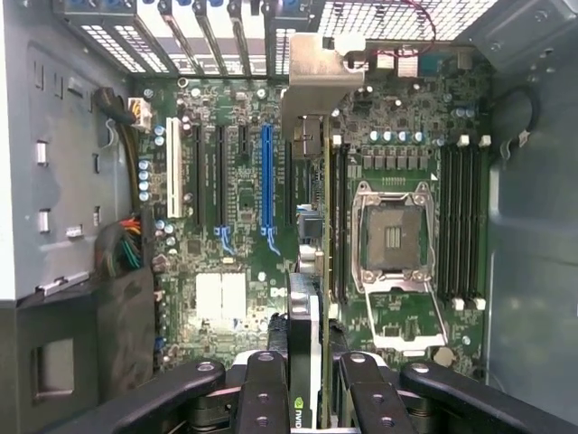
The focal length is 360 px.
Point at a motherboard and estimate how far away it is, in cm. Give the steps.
Location: (233, 198)
Edges: (154, 210), (486, 215)
Size in the image = sqrt((486 - 154)^2 + (215 - 210)^2) = 332 px
Real size ≈ 30.5 cm
Distance from the camera = focal length * real size / size in the image = 360 * 30.5 / 332 = 33.1 cm
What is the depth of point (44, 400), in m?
0.19
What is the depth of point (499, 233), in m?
0.32
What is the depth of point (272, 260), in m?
0.33
